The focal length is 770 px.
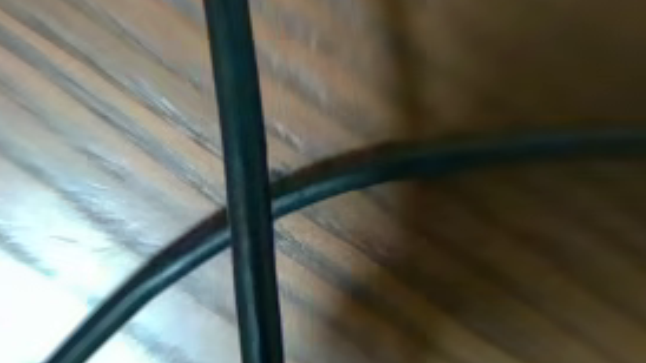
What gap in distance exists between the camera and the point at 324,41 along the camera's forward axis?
0.353ft

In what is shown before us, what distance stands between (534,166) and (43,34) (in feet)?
0.236

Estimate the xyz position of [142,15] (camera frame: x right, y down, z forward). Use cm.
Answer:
(-2.6, -2.3, 10.8)

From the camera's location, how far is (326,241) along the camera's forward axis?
0.369 ft

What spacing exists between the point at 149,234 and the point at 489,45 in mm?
55

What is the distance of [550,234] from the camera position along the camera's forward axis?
11.1cm

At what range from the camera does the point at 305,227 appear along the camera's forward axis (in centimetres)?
11.2

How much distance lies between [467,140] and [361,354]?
0.036m

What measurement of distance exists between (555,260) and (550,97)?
0.076 feet

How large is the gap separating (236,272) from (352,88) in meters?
0.030

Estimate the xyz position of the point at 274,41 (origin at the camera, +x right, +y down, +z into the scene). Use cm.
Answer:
(-0.7, -1.9, 10.8)

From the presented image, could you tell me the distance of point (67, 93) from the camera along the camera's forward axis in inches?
4.33

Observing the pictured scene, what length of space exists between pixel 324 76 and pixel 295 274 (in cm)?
2.9

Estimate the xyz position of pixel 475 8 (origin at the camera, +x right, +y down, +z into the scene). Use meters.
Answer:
(0.020, -0.023, 0.106)

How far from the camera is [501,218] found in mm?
111

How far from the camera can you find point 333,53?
0.108 metres

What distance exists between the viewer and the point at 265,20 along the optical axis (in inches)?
4.22

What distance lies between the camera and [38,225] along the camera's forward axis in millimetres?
114
